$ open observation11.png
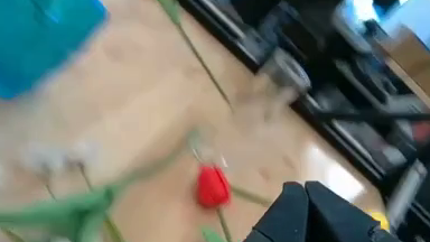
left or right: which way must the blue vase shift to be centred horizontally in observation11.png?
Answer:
Right.
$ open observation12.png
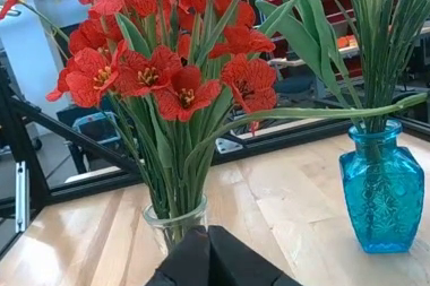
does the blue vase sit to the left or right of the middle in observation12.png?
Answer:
Right.
